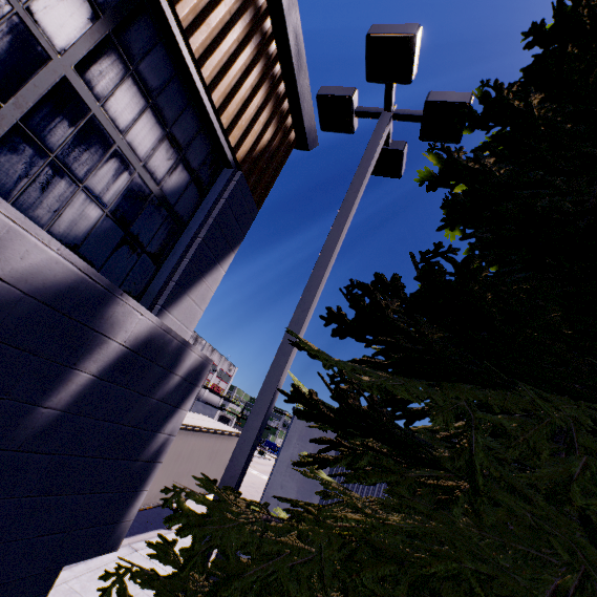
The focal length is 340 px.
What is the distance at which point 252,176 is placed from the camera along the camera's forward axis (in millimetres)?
3117

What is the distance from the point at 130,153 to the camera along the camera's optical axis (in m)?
2.06

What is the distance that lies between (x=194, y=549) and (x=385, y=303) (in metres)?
2.11

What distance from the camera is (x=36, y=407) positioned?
1541 millimetres

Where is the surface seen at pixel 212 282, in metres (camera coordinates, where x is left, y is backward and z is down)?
(0.76, -2.95, -0.13)

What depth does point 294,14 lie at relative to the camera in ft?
9.25

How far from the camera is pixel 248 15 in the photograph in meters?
2.53

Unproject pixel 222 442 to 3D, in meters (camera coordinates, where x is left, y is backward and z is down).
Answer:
(3.40, -14.83, 6.47)

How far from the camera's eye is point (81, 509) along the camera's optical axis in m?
1.94

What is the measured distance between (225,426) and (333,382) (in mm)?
16370

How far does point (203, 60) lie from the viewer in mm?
2235

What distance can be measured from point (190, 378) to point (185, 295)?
66cm

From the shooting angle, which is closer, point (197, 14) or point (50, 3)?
point (50, 3)

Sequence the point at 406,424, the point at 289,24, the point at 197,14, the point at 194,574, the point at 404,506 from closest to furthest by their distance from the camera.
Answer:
the point at 404,506, the point at 197,14, the point at 194,574, the point at 289,24, the point at 406,424

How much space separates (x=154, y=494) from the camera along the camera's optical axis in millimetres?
10977

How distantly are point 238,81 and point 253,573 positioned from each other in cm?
351

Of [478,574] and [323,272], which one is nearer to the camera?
[478,574]

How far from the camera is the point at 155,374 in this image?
7.40 feet

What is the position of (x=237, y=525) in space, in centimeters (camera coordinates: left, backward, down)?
(46, -250, 173)

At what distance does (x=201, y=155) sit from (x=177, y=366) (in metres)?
1.63

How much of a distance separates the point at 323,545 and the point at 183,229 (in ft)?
8.84

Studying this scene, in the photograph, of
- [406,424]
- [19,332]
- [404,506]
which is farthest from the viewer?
[406,424]
